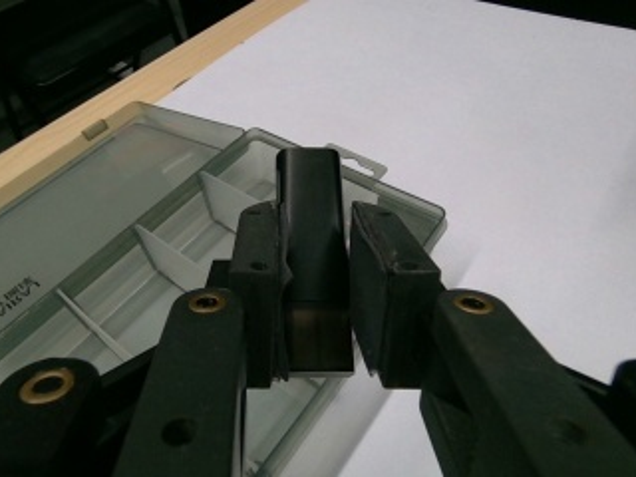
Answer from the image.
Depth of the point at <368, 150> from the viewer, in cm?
Somewhere near 31.1 centimetres.
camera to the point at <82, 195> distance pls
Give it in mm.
It's 285 millimetres away.
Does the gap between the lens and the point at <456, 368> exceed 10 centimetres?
nope
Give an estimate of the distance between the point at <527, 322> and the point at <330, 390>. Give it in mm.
~117 millimetres
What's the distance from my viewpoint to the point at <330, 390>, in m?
Estimated at 0.165 metres.
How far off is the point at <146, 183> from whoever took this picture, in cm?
Its depth is about 28.8 centimetres.
